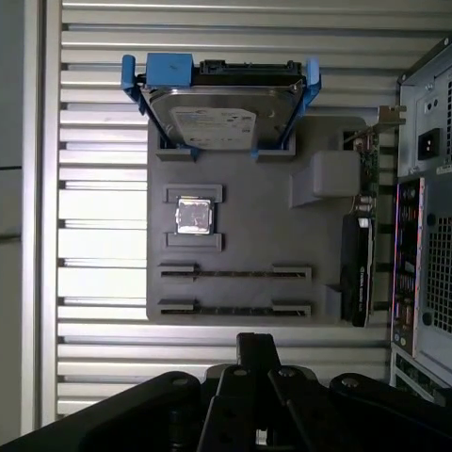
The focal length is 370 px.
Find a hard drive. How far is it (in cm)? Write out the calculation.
Pixel: (217, 105)
Opposite edges: (133, 99), (306, 107)
Span in pixels = √((306 - 133)² + (107 - 99)²) = 173 px
Actual span ≈ 11.3 cm
Depth = focal length × actual span / span in pixels = 370 × 11.3 / 173 = 24.2 cm
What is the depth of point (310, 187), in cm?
24.7
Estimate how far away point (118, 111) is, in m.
0.373
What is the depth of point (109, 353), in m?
0.376
